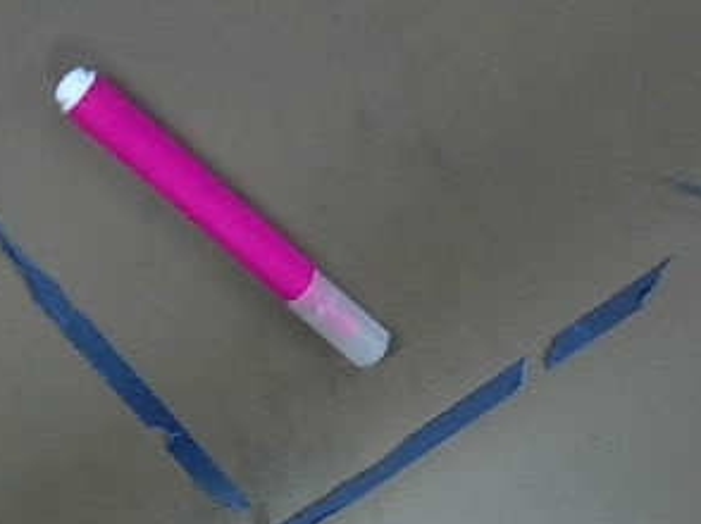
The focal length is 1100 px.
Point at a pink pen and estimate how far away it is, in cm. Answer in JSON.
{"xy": [94, 103], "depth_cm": 32.4}
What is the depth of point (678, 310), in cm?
38.3
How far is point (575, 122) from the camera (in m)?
0.353
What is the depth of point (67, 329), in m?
0.363
